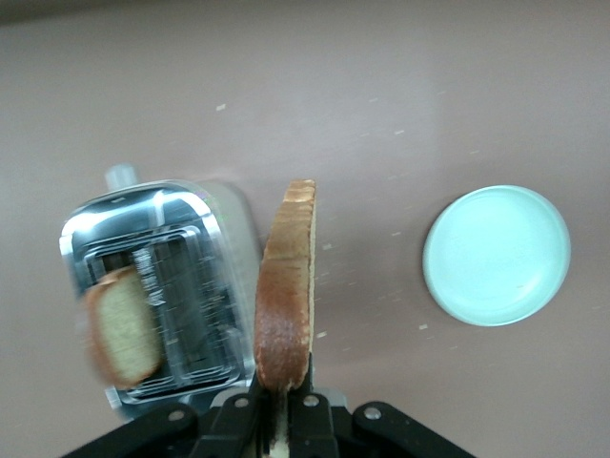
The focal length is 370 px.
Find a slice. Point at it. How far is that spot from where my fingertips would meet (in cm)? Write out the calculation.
Where the fingertips would meet: at (284, 372), depth ≈ 16.4 cm
Slice: at (126, 339), depth ≈ 33.7 cm
Ahead = object depth − fingertip depth = 33.7 − 16.4 = 17.3 cm
Right of the fingertips ≈ -15.6 cm
Down from the fingertips ≈ 3.5 cm
Total distance = √(ahead² + right² + down²) = √(17.3² + (-15.6)² + 3.5²) = 23.6 cm
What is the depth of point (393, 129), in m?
0.512
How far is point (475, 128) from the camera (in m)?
0.511
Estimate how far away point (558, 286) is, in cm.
52.1
